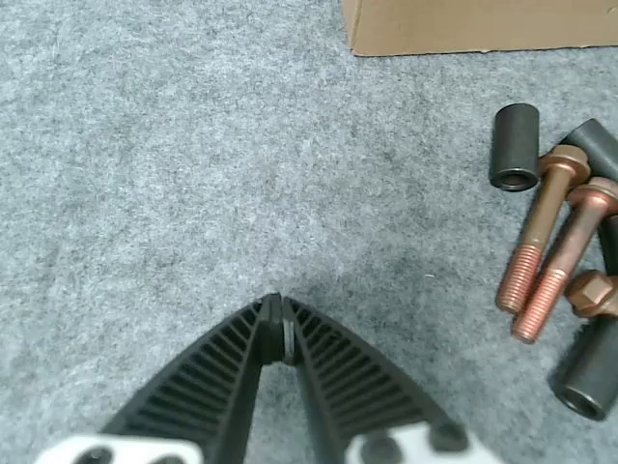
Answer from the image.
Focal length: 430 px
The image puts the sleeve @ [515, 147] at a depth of 0.181 meters.
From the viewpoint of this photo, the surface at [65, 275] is 0.166 meters away.
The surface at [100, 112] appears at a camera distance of 0.192 meters.
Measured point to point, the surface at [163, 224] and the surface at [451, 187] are 0.122 meters apart.
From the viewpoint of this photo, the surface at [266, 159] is 0.189 meters away.
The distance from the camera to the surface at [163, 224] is 0.175 meters.
